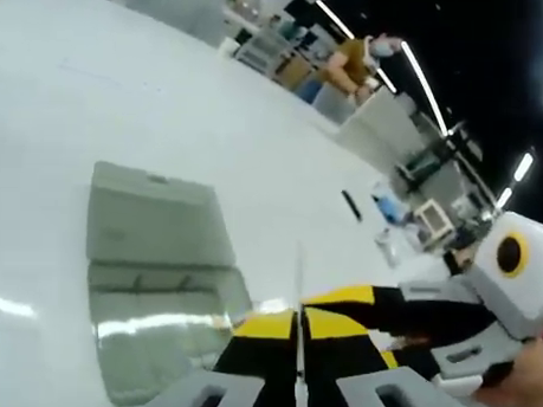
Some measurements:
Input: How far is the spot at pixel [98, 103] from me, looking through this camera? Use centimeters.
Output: 32.2
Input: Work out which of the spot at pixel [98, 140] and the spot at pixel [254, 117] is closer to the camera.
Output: spot at pixel [98, 140]
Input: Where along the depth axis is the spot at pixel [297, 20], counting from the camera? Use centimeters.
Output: 335.3
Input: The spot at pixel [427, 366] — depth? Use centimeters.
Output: 8.7
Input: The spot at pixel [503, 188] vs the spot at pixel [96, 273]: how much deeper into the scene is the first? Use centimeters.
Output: 324.1
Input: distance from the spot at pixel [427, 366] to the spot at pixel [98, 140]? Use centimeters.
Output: 41.8
